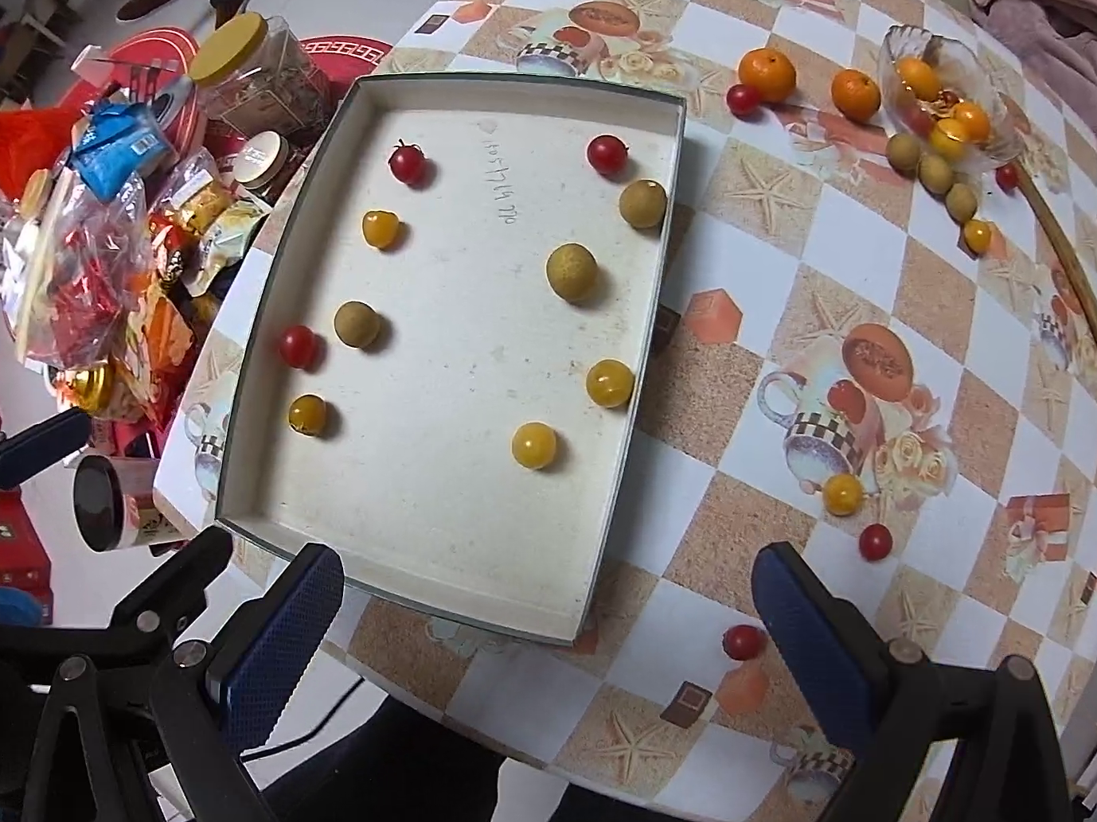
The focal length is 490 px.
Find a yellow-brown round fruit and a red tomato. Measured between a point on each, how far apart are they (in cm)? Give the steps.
Yellow-brown round fruit: pixel (568, 269), depth: about 22.7 cm
Red tomato: pixel (608, 154), depth: about 23.8 cm
Gap across the image: about 7.4 cm
Depth gap = 23.8 - 22.7 = 1.1 cm
Distance = sqrt(gap across the image^2 + depth gap^2) = sqrt(7.4^2 + 1.1^2) = 7.5 cm
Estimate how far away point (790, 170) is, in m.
0.248
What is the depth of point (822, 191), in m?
0.244
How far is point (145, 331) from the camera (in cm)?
37.7
